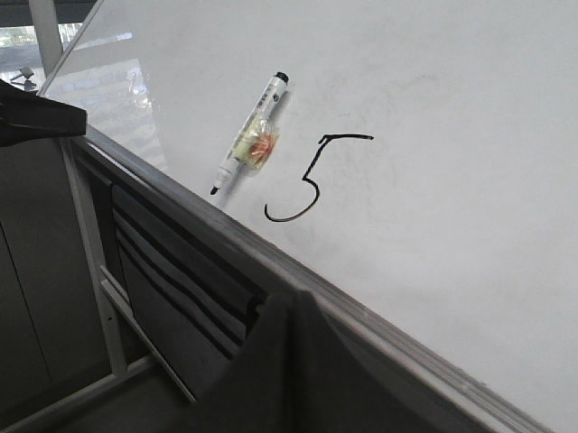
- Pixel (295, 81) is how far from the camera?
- 16.9 inches.
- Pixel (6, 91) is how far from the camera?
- 14.2 inches.
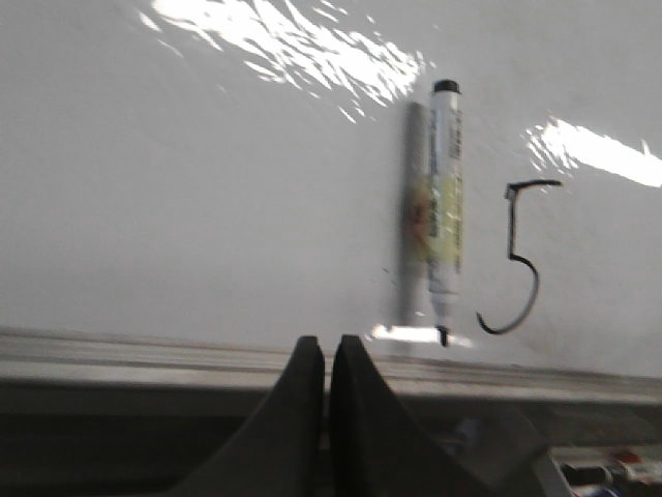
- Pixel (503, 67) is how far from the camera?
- 11.9 inches.
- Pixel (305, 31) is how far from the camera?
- 9.5 inches.
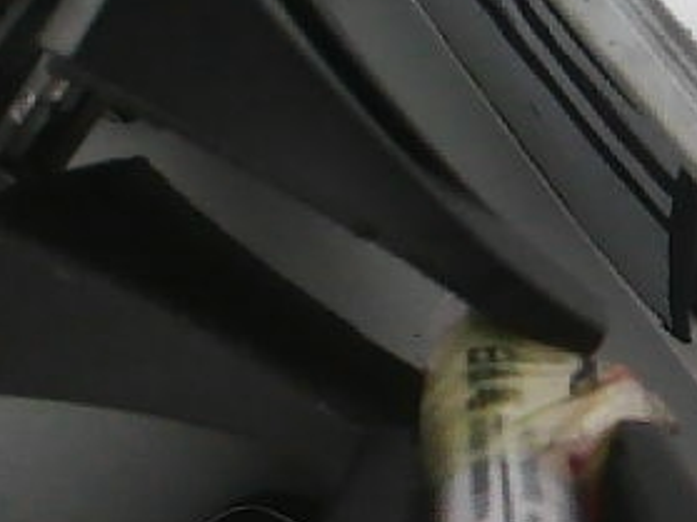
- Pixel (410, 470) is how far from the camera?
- 4.1 inches.
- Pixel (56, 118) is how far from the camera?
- 6.1 inches.
